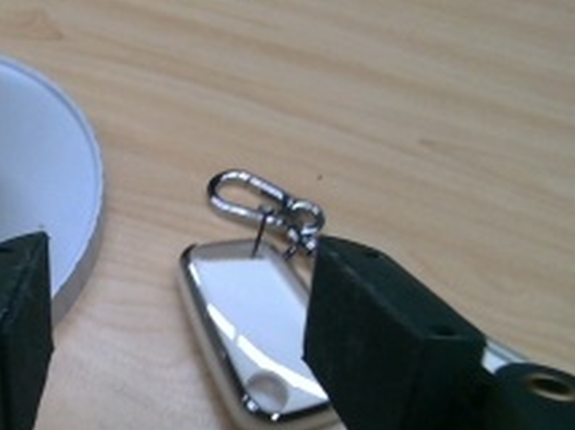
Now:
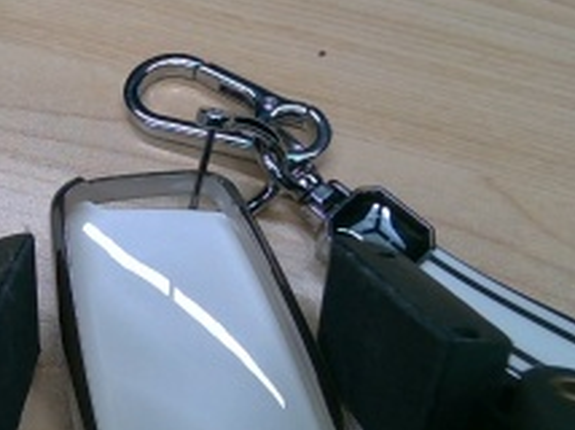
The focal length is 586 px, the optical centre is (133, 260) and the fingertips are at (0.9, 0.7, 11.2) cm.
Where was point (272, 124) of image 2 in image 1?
[293, 213]
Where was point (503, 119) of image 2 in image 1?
[421, 221]
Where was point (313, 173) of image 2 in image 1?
[314, 240]
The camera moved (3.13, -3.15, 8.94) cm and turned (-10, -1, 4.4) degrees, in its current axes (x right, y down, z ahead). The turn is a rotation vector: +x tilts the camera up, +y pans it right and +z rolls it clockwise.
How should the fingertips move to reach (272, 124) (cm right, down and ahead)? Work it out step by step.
In image 1: (293, 213)
Lens distortion: small
Without the rotation = (293, 213) rotated by (10, 1, -4.4) degrees = (301, 94)
Shift in y = 94 − 124 = -30 px
Pixels from centre = 94 − 260 = -166 px
Depth = (focal length × move down − pixels from centre × move ahead) ÷ shift = (586 × (-3.15) − (-166) × 8.94) ÷ (-30) = (-1845.9 − (-1484.04)) ÷ (-30) = -361.86 ÷ (-30) = 12.1 cm
Right of the camera = (x − centre x) × depth ÷ focal length = (272 − 133) × 12.1 ÷ 586 = 2.9 cm
Down from the camera = (y − centre y) × depth ÷ focal length = (124 − 260) × 12.1 ÷ 586 = -2.8 cm
From the fingertips = (right, down, depth) − fingertips = (2.9, -2.8, 12.1) − (0.9, 0.7, 11.2) = (2.0, -3.5, 0.9) cm
Would closing now pinch that exact spot? no
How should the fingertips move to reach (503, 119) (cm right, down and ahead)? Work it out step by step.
In image 1: (421, 221)
Lens distortion: small
Without the rotation = (421, 221) rotated by (10, 1, -4.4) degrees = (435, 92)
Shift in x = 435 − 503 = -68 px
Pixels from centre = 435 − 133 = 302 px
Depth = (focal length × move right − pixels from centre × move ahead) ÷ shift = (586 × 3.13 − 302 × 8.94) ÷ (-68) = (1834.18 − 2699.88) ÷ (-68) = -865.7 ÷ (-68) = 12.7 cm
Right of the camera = (x − centre x) × depth ÷ focal length = (503 − 133) × 12.7 ÷ 586 = 8.0 cm
Down from the camera = (y − centre y) × depth ÷ focal length = (119 − 260) × 12.7 ÷ 586 = -3.1 cm
From the fingertips = (right, down, depth) − fingertips = (8.0, -3.1, 12.7) − (0.9, 0.7, 11.2) = (7.1, -3.8, 1.5) cm
Would closing now pinch that exact spot? no
